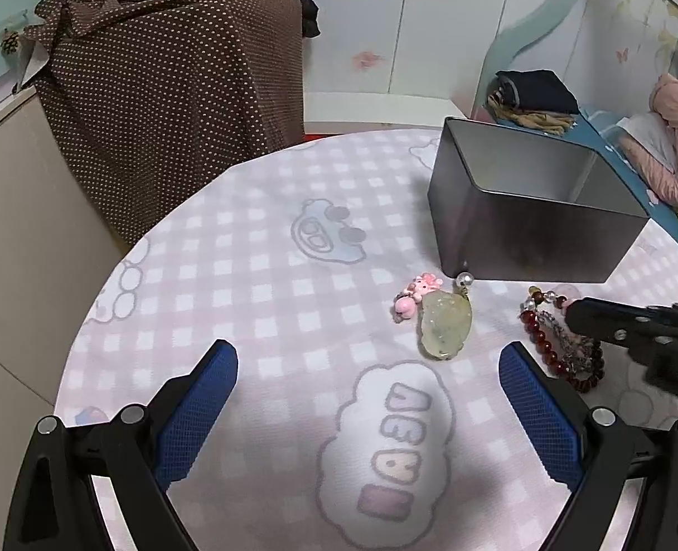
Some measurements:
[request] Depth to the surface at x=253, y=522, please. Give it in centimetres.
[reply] 11.7 centimetres
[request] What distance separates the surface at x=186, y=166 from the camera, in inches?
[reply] 23.3 inches
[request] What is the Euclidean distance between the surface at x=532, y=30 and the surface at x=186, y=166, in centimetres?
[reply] 134.6 centimetres
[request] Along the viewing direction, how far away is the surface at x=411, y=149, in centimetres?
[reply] 30.9 centimetres
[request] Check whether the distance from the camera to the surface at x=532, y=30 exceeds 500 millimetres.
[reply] yes
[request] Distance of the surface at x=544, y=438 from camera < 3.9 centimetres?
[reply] no
